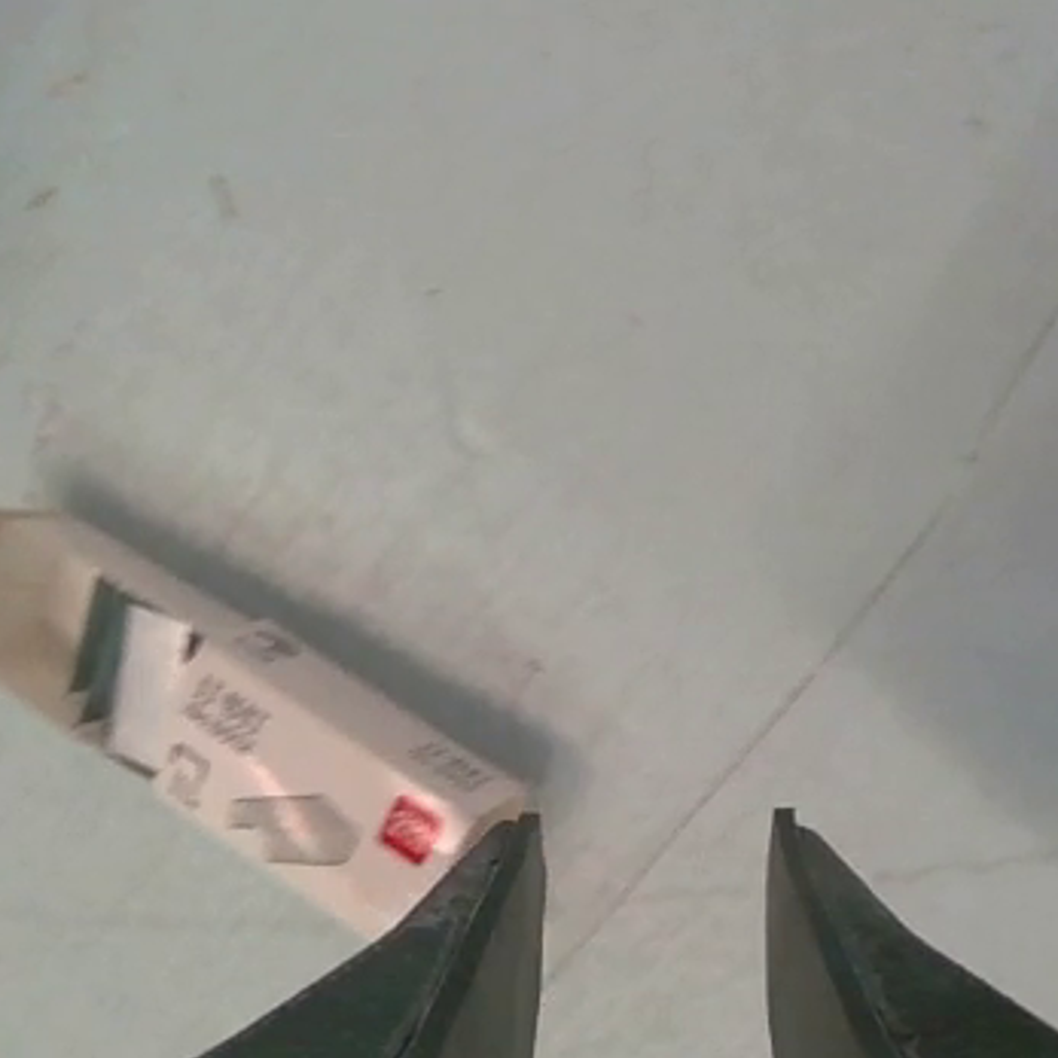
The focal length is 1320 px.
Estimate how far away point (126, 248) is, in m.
0.216
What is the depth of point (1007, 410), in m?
0.171
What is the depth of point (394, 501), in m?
0.206
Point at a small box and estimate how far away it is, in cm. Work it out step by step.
Position in the image: (269, 745)
Endpoints: (167, 800), (280, 626)
Size in pixels = sqrt((280 - 167)^2 + (800 - 626)^2) = 207 px
Real size: about 3.3 cm
Depth = focal length * real size / size in pixels = 1320 * 3.3 / 207 = 21.0 cm
